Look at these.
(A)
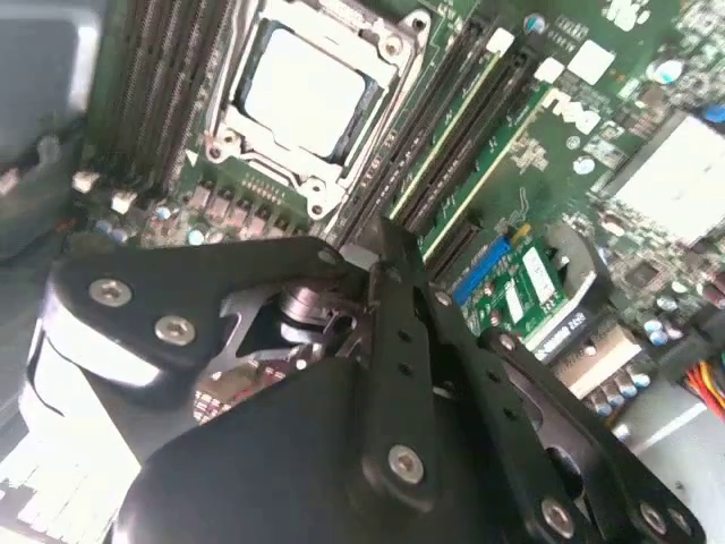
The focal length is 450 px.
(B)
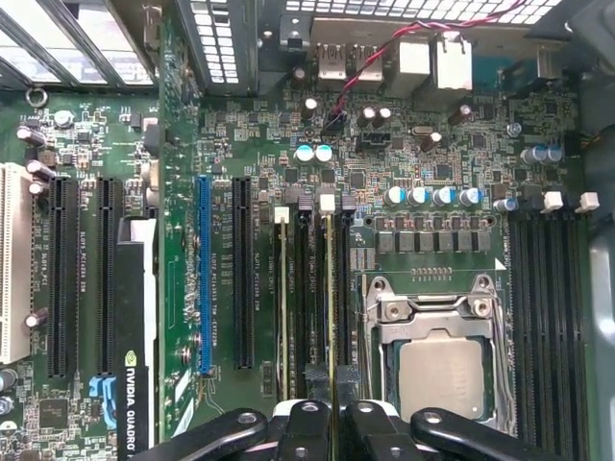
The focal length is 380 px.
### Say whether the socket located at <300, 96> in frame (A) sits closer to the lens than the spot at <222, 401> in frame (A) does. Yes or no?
Yes.

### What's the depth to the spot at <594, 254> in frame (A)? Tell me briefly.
That's 16.2 cm.

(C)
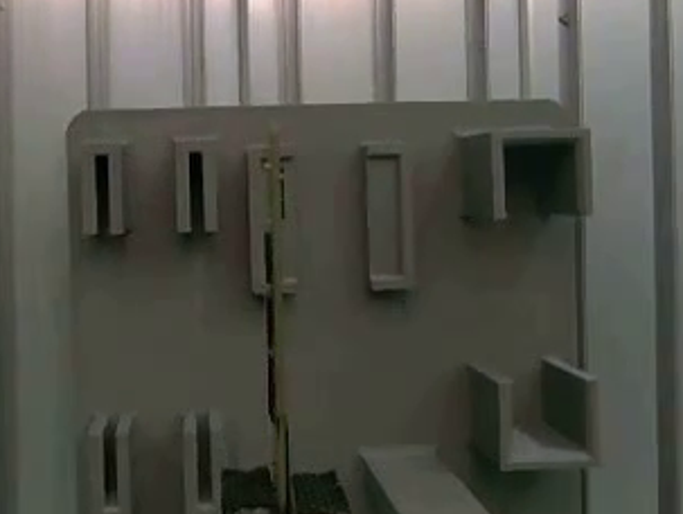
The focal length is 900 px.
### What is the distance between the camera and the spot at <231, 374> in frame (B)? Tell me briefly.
About 18.3 cm.

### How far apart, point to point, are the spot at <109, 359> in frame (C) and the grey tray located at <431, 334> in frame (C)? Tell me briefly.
My estimate is 13.2 cm.

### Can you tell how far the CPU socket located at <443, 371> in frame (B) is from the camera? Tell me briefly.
It's roughly 18.7 cm from the lens.

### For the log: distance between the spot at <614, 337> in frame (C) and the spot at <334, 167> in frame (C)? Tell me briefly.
It comes to 13.9 cm.

